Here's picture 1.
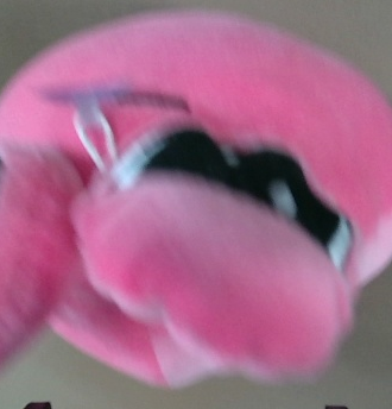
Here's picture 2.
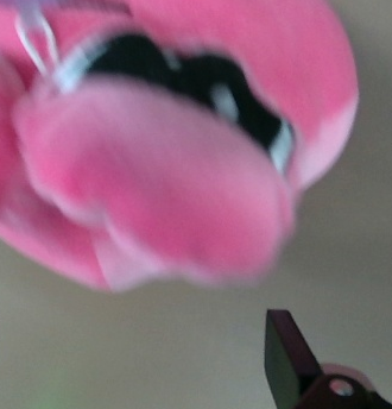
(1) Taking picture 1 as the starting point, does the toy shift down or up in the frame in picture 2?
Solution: up
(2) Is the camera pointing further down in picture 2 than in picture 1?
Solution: yes
